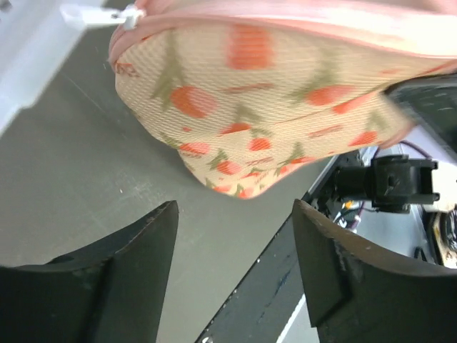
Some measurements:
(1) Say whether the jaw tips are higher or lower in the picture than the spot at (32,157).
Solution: lower
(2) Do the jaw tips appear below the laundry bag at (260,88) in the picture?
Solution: yes
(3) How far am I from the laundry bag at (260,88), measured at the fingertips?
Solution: 6.4 cm
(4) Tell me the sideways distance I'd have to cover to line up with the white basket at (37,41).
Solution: 10.4 cm to the left
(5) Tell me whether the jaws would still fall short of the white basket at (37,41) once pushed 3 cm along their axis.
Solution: yes
